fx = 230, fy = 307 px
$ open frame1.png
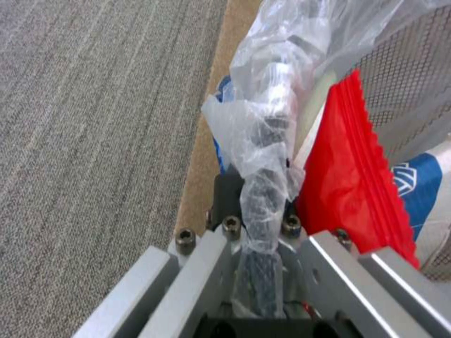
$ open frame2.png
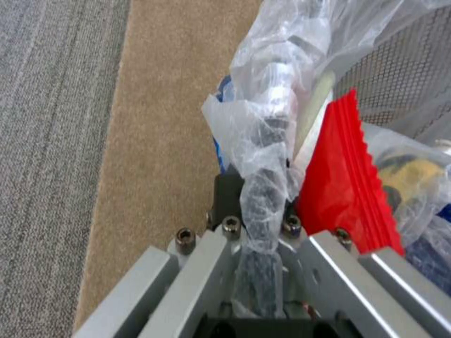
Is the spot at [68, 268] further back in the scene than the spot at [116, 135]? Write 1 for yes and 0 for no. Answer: 0
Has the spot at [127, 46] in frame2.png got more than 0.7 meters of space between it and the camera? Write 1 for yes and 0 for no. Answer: 0
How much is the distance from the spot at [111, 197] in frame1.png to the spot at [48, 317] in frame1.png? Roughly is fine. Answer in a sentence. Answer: They're about 0.16 meters apart.
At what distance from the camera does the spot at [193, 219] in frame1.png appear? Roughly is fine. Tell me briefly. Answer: Roughly 0.42 meters from the viewpoint.
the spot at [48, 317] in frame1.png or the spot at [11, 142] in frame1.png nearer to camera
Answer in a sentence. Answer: The spot at [48, 317] in frame1.png is the nearer one.
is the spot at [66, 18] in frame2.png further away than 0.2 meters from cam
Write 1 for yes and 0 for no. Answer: 1
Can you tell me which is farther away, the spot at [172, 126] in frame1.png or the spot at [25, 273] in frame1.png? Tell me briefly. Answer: The spot at [172, 126] in frame1.png.
